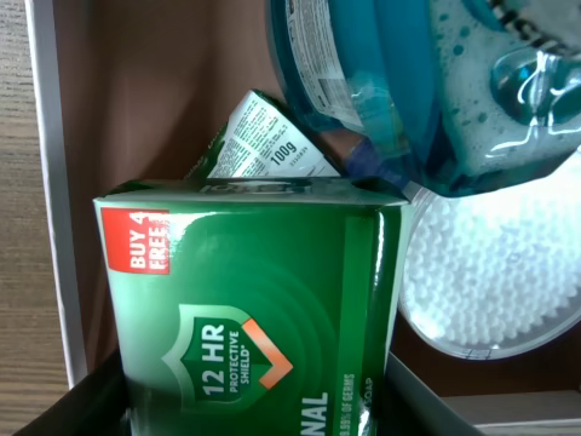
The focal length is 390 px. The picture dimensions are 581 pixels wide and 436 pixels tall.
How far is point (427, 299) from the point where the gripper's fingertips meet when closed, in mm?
71

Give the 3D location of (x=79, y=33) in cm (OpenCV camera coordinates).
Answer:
(-8.9, -7.8, 15.8)

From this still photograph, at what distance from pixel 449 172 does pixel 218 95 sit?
5.28 inches

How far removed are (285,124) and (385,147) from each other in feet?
0.255

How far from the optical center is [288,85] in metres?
0.164

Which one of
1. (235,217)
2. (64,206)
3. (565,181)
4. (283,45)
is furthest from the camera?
(283,45)

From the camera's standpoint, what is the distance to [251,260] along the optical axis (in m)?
0.064

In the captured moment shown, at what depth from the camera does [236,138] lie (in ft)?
0.513

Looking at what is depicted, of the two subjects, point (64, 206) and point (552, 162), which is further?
point (64, 206)

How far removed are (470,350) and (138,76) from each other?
0.565 ft

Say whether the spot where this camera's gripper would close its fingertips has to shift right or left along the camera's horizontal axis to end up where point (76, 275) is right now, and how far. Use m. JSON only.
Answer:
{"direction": "left", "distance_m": 0.049}

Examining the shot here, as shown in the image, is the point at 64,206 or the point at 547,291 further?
the point at 547,291

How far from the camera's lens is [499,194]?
0.127 meters

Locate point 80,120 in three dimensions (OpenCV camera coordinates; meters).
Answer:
(-0.095, -0.044, 0.169)

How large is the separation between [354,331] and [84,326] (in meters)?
0.083

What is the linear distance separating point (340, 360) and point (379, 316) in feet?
0.034

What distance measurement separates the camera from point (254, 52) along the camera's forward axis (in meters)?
0.174

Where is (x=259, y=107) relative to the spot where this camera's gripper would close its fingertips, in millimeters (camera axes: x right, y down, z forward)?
(-3, -78, 60)

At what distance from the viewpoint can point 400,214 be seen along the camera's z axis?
0.208ft

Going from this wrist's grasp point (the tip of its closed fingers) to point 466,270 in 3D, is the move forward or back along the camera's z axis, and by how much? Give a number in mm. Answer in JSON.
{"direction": "forward", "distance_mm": 42}

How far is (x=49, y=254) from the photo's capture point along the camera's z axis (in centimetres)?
18.6

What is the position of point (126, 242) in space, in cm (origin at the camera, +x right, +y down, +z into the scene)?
(-2.7, 0.4, 6.2)

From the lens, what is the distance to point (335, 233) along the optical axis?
0.063 metres

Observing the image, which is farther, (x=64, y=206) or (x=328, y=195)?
(x=64, y=206)

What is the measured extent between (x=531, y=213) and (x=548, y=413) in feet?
0.257

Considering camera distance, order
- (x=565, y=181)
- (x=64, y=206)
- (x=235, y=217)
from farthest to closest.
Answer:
(x=565, y=181)
(x=64, y=206)
(x=235, y=217)

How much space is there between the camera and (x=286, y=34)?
0.471ft
